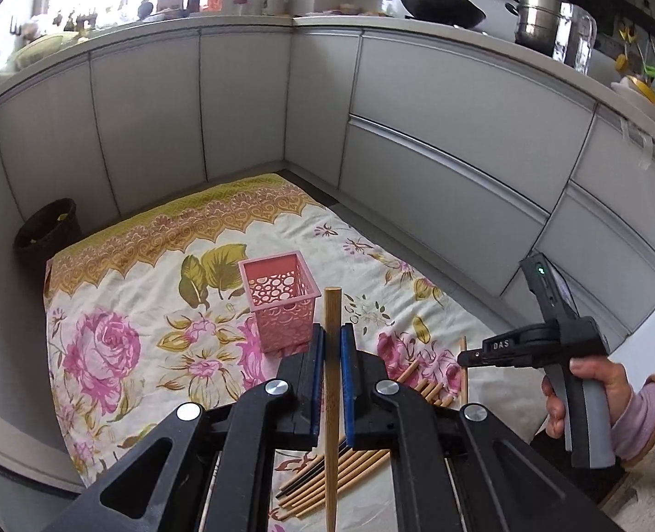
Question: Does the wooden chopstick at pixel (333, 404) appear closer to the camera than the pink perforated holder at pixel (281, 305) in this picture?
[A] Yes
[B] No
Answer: A

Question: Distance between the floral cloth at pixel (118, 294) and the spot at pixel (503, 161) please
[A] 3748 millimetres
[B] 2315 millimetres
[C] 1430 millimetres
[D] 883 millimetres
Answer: D

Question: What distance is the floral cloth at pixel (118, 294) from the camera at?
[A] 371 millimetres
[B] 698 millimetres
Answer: A

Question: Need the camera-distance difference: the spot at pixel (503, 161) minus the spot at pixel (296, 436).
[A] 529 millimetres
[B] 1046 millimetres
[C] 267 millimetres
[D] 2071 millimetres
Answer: A

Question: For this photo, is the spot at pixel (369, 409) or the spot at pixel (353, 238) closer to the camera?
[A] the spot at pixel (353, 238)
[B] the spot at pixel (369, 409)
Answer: B

